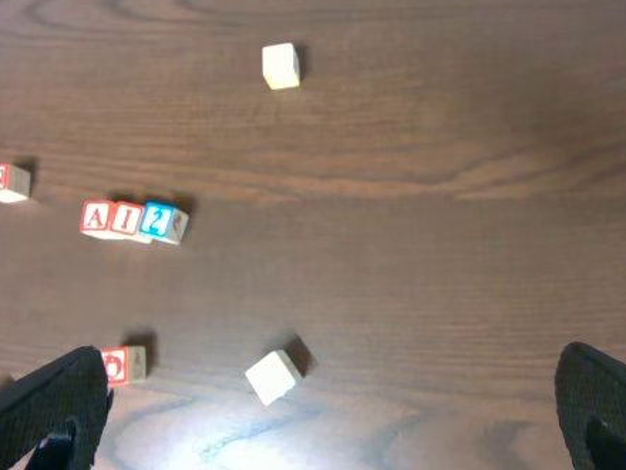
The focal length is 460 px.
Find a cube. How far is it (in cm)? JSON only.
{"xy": [273, 376], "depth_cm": 36.7}
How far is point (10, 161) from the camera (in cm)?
50.7
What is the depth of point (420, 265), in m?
0.399
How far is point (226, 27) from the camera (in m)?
0.503
